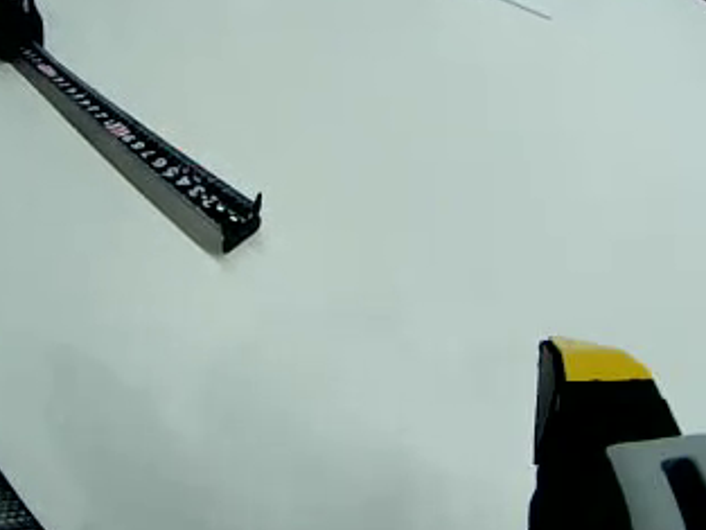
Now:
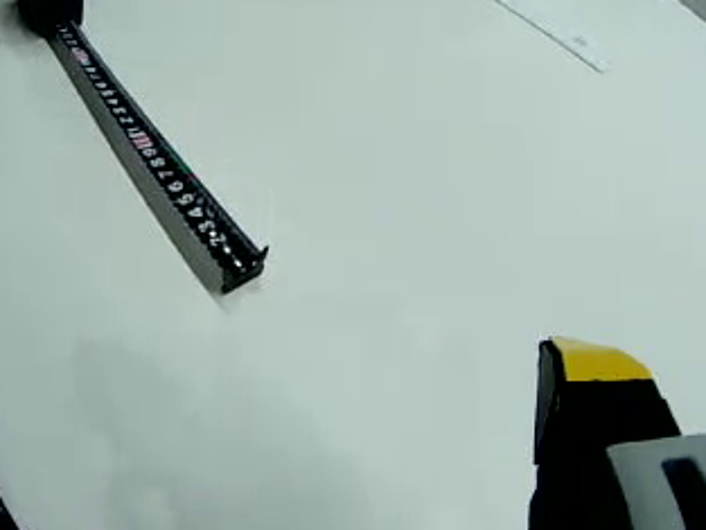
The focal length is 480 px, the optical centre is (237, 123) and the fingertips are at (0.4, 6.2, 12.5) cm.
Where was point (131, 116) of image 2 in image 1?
[105, 111]
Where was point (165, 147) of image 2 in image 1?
[143, 131]
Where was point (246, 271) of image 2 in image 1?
[245, 224]
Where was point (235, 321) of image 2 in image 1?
[239, 280]
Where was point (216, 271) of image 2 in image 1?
[214, 230]
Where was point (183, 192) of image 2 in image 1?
[168, 166]
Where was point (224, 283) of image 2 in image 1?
[224, 239]
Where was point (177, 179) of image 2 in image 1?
[159, 156]
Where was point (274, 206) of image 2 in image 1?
[265, 176]
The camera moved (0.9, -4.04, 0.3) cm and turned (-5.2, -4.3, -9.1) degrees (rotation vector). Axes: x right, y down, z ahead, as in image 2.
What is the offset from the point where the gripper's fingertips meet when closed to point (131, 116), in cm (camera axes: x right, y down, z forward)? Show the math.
In image 1: (105, 111)
Lens distortion: small
Corrected for the turn = (105, 111) rotated by (5.2, 4.3, 9.1) degrees = (149, 50)
Disparity in y = 50 - 116 = -66 px
Pixels from centre = 50 - 123 = -73 px
Depth = (focal length * move down - pixels from centre * move ahead) / disparity = (480 * (-4.04) - (-73) * 0.3) / (-66) = (-1939.2 - (-21.9)) / (-66) = -1917.3 / (-66) = 29.1 cm
Right of the camera = (x - centre x) * depth / focal length = (131 - 237) * 29.1 / 480 = -6.4 cm
Down from the camera = (y - centre y) * depth / focal length = (116 - 123) * 29.1 / 480 = -0.4 cm
From the fingertips = (right, down, depth) - fingertips = (-6.4, -0.4, 29.1) - (0.4, 6.2, 12.5) = (-6.8, -6.6, 16.6) cm
Would closing now pinch that exact spot? no
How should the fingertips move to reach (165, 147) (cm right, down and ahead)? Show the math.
In image 1: (143, 131)
Lens distortion: small
Corrected for the turn = (143, 131) rotated by (5.2, 4.3, 9.1) degrees = (183, 76)
Disparity in y = 76 - 147 = -71 px
Pixels from centre = 76 - 123 = -47 px
Depth = (focal length * move down - pixels from centre * move ahead) / disparity = (480 * (-4.04) - (-47) * 0.3) / (-71) = (-1939.2 - (-14.1)) / (-71) = -1925.1 / (-71) = 27.1 cm
Right of the camera = (x - centre x) * depth / focal length = (165 - 237) * 27.1 / 480 = -4.1 cm
Down from the camera = (y - centre y) * depth / focal length = (147 - 123) * 27.1 / 480 = 1.4 cm
From the fingertips = (right, down, depth) - fingertips = (-4.1, 1.4, 27.1) - (0.4, 6.2, 12.5) = (-4.5, -4.8, 14.6) cm
Would closing now pinch that exact spot? no
